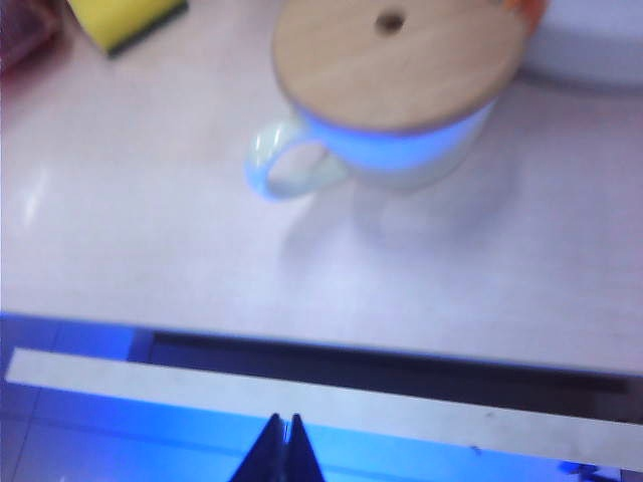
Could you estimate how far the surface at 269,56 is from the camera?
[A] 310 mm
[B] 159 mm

[A] 310 mm

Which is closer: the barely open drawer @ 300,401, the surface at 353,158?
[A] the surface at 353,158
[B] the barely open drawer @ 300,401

[A] the surface at 353,158

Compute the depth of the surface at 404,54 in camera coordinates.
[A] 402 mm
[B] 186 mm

[B] 186 mm

